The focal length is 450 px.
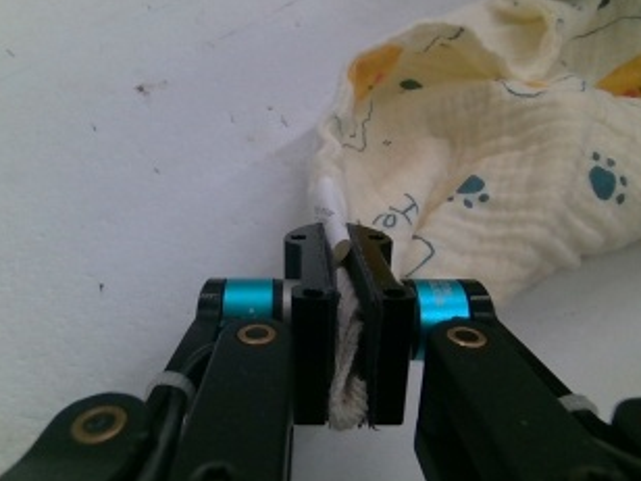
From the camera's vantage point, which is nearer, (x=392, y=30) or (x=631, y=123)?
(x=631, y=123)

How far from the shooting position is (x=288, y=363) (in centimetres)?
6.4

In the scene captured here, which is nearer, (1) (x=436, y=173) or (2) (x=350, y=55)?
(1) (x=436, y=173)

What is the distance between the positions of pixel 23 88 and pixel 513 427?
0.196m

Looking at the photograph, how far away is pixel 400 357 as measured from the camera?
0.264 ft

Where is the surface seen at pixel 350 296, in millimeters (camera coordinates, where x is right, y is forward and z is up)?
(6, 94, -12)

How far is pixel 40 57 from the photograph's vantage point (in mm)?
178

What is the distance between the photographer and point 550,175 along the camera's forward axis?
0.142 m

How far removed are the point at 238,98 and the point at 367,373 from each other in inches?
5.41

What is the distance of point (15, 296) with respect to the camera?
0.125 m

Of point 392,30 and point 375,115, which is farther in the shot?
point 392,30

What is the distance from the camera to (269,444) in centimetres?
5.0

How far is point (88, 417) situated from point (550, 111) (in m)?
0.160

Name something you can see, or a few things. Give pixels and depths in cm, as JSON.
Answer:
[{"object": "cloth", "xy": [515, 169], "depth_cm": 15.1}]

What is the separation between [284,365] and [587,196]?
0.402ft

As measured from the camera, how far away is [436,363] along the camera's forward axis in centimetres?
7.0

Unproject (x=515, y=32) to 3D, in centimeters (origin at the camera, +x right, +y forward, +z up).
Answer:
(8.0, 19.2, 8.6)

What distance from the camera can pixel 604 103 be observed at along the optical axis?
0.557 feet
